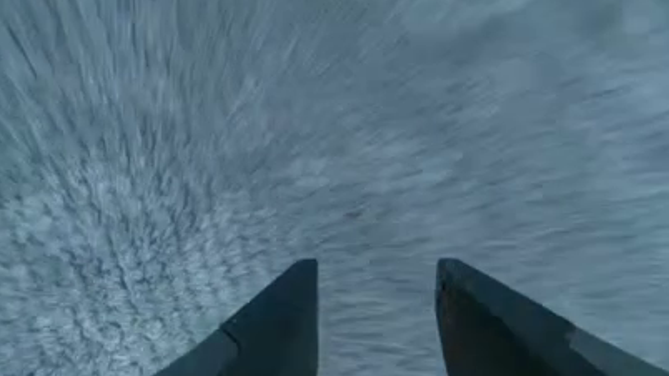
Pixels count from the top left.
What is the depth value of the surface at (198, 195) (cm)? 18.3 centimeters
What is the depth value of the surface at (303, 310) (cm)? 8.2 centimeters
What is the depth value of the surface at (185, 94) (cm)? 18.1 centimeters
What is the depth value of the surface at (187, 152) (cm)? 18.2 centimeters
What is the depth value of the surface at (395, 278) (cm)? 19.2 centimeters
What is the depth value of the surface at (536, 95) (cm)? 19.2 centimeters
